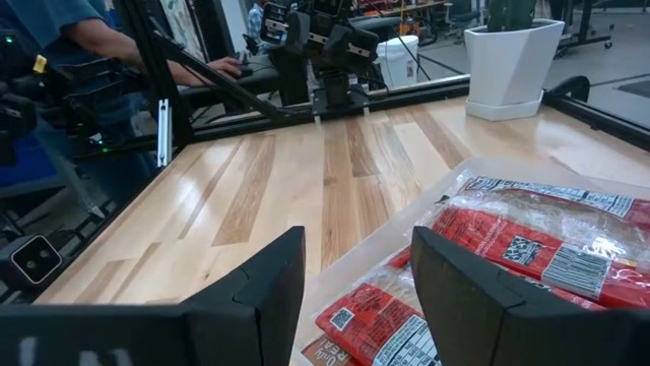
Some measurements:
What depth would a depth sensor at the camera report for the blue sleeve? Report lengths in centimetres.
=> 71.3
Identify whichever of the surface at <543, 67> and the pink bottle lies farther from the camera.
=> not in this picture
